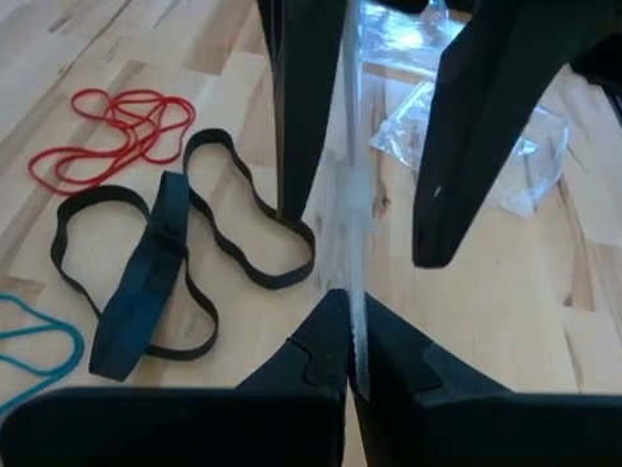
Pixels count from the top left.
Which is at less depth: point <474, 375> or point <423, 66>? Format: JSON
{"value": "point <474, 375>"}
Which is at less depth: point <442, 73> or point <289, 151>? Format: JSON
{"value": "point <289, 151>"}
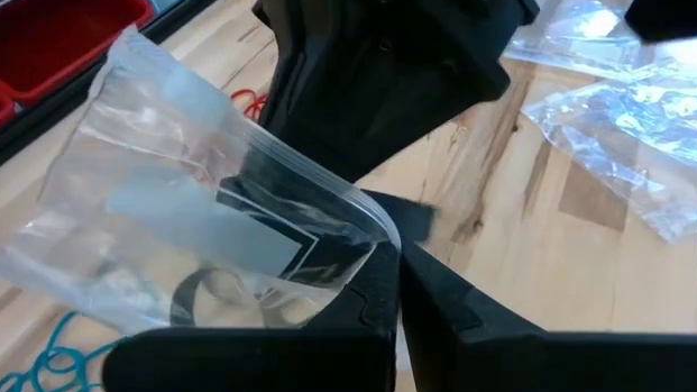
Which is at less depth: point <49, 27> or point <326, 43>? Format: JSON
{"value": "point <326, 43>"}
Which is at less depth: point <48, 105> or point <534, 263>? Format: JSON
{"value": "point <534, 263>"}
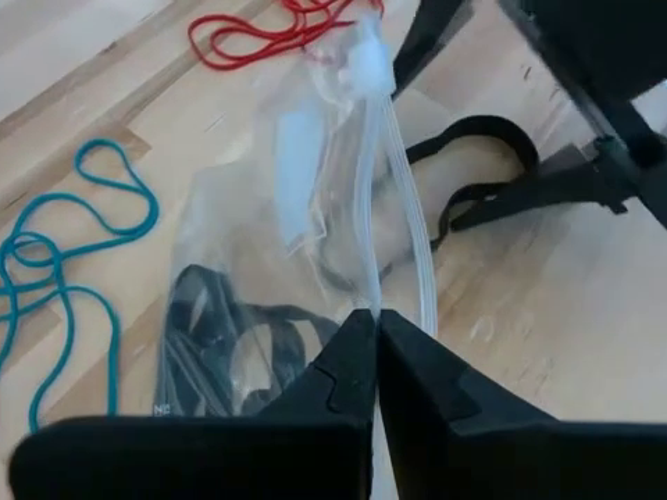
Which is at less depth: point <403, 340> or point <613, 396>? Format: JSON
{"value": "point <403, 340>"}
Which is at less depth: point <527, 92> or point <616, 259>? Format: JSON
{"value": "point <616, 259>"}
